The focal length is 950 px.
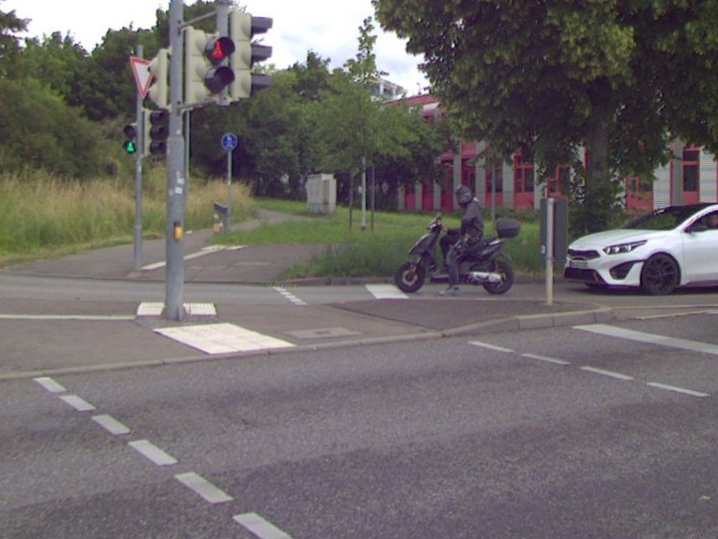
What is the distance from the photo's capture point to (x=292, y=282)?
1594 centimetres

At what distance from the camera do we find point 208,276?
17.3m

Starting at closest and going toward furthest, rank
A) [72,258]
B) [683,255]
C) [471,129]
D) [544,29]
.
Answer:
[683,255] → [544,29] → [72,258] → [471,129]

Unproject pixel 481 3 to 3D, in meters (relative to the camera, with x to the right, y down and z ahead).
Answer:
(2.35, -4.96, 18.12)

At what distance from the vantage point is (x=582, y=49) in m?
16.8

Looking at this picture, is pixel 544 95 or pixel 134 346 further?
pixel 544 95

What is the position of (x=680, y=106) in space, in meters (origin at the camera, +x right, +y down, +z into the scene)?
(6.61, -3.25, 19.64)

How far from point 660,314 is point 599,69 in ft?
22.8

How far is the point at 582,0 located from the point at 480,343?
32.5 feet

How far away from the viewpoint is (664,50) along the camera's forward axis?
710 inches

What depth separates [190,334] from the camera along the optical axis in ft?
30.1

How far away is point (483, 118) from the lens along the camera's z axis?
18.8m

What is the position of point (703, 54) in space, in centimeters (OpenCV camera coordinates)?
(634, -382, 1750)

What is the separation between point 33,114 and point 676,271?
19585mm

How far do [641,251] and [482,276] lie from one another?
2.40 meters

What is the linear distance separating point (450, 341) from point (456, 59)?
1074cm

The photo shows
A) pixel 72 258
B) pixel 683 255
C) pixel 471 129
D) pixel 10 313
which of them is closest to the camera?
pixel 10 313

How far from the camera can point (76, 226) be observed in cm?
2311

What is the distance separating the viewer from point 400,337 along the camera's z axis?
923 cm

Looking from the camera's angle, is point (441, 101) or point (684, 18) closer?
point (684, 18)

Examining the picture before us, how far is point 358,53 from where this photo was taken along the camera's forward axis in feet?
91.4

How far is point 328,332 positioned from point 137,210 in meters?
19.1

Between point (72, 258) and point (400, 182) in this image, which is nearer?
point (72, 258)
